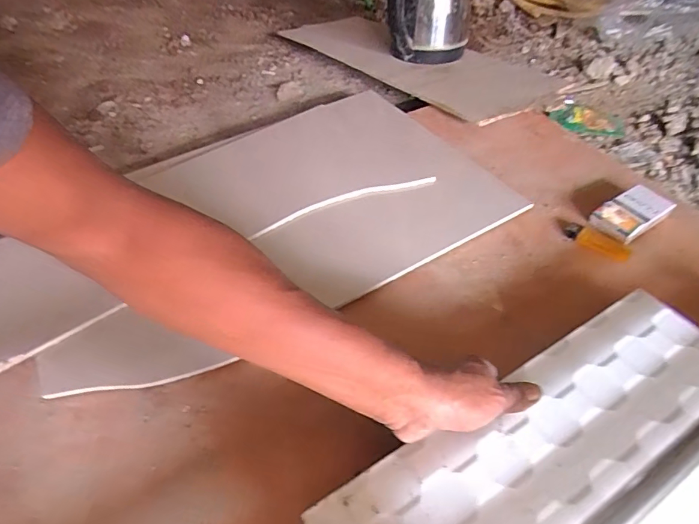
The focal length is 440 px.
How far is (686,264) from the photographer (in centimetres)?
50.4

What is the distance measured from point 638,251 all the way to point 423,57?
52.7cm

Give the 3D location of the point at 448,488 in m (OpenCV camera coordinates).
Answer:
(0.076, 0.175, 0.340)

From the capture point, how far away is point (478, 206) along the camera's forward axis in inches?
23.14

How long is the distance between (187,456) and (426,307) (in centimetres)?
28.8

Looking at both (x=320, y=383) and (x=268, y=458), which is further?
(x=268, y=458)

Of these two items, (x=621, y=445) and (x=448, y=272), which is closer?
(x=621, y=445)

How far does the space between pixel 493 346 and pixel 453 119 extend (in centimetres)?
39.9

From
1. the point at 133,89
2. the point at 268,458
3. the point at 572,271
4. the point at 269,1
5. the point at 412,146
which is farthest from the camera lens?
the point at 269,1

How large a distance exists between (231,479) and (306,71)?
0.797 metres

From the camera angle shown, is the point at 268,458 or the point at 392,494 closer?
the point at 392,494

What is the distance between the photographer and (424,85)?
798 millimetres

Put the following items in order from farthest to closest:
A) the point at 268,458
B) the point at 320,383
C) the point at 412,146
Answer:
the point at 412,146
the point at 268,458
the point at 320,383

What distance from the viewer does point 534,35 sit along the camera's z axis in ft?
3.126

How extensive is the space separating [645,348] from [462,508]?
0.748ft

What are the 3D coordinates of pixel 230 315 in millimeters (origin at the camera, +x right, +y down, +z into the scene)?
(-85, 38, 316)

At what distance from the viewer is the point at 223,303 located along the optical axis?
12.38 inches

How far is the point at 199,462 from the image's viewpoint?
0.398 meters

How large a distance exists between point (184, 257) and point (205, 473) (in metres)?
0.209

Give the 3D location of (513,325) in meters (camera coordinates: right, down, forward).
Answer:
(0.179, 0.070, 0.483)

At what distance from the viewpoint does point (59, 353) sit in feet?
1.504

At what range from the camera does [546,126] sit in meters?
0.693

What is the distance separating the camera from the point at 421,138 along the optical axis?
686mm
